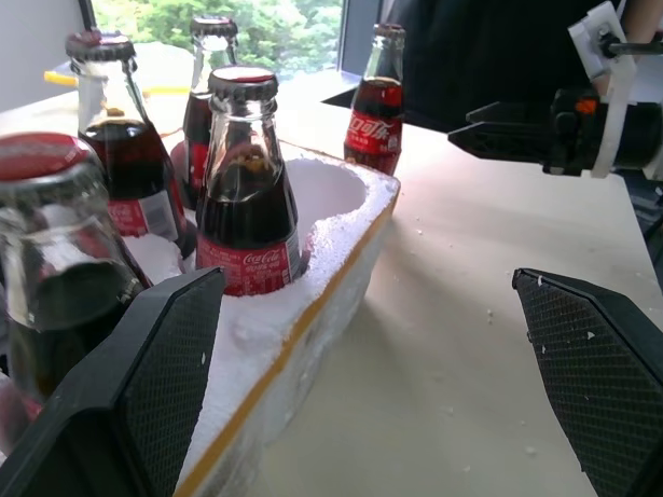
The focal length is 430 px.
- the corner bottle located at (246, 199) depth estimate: 187 mm
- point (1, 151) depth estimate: 103 mm
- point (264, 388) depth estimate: 147 mm
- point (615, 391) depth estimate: 67 mm
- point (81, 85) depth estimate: 198 mm
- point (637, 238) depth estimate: 446 mm
